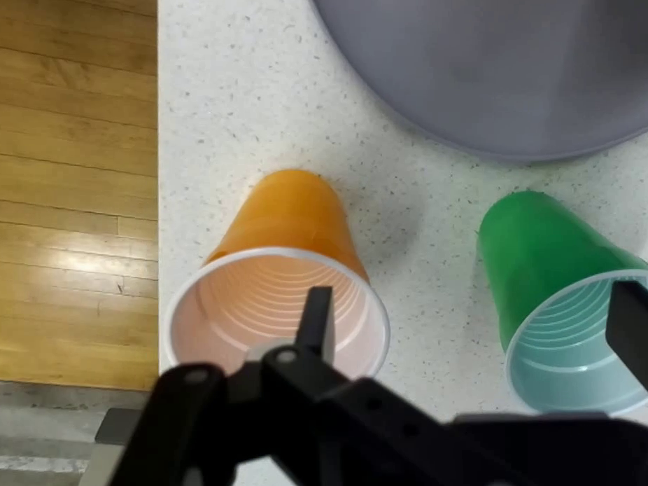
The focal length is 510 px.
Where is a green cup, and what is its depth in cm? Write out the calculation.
Pixel: (555, 265)
Edge pixels: (514, 391), (610, 243)
Size in pixels = sqrt((610 - 514)**2 + (391 - 243)**2) = 176 px
Real size ~ 8.6 cm
Distance from the camera = focal length * real size / size in pixels = 510 * 8.6 / 176 = 24.9 cm
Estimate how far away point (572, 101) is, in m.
0.28
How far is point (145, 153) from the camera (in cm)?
114.8
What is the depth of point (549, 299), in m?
0.22
